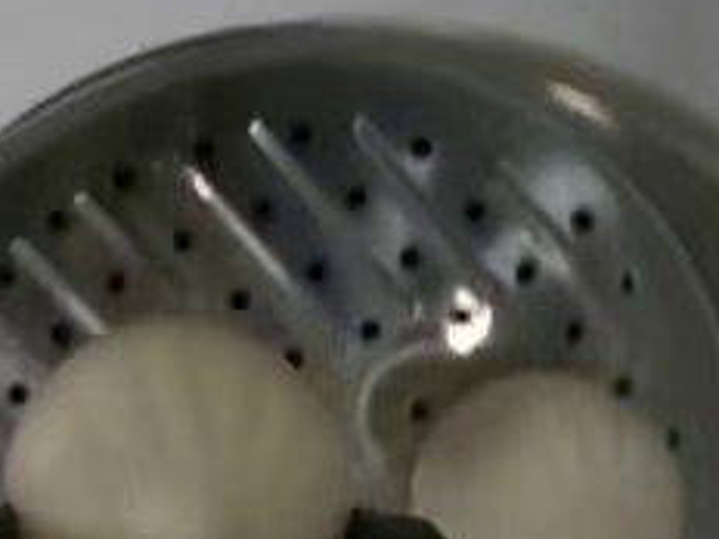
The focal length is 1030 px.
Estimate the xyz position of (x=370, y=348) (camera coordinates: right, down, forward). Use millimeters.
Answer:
(2, 24, 322)

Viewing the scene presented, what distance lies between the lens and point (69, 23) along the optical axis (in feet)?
1.365

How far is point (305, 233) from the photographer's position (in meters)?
0.308

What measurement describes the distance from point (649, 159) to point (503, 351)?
0.070 metres

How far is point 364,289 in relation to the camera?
0.316 metres

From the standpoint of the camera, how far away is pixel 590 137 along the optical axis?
0.314 meters

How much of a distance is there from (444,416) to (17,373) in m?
0.133

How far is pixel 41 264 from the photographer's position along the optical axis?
29.4cm

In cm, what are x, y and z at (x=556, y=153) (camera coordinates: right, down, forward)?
(5.4, -3.3, 31.7)

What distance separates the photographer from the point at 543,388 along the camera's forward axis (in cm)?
32.5

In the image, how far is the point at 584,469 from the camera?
12.31 inches

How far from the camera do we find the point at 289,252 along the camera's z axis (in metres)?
0.308

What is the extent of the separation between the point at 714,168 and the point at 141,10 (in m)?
0.252

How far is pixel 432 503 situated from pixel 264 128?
12.4 centimetres

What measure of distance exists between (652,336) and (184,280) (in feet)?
0.473

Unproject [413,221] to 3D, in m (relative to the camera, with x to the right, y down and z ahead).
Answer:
(0.014, -0.014, 0.314)

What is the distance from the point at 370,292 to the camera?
317 mm
